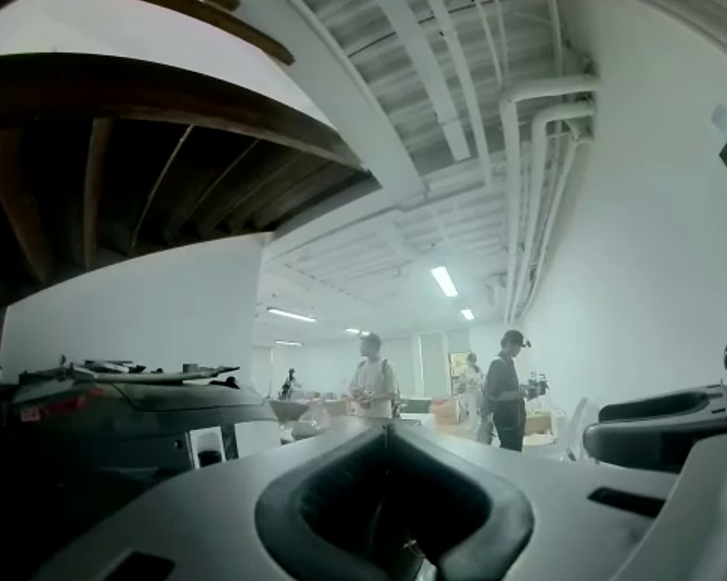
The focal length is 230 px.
Say how far the point at column 240, row 249 is from the point at column 532, row 177. (Unit: m) A rough figure will do. Format: JSON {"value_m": 2.5}
What depth would a depth sensor at the camera report for the point at column 339, row 249 in m? A rough figure will do. Format: JSON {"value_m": 2.9}
Check: the point at column 279, row 268 nearer than 1 metre to camera? Format: JSON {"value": false}
distance camera the point at column 240, row 249
(Unit: m) A rough figure will do. Format: JSON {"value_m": 2.1}
I need to know which is nearer the camera, the point at column 320, row 132 or the point at column 532, row 177. Format: JSON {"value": "point at column 320, row 132"}
For this photo, is the point at column 249, row 346 or the point at column 206, row 268 closer to the camera? Format: JSON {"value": "point at column 206, row 268"}
I'd like to know the distance between the point at column 249, row 346 and the point at column 279, row 268. (Unit: m) A rough figure will do. Format: JSON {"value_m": 1.5}
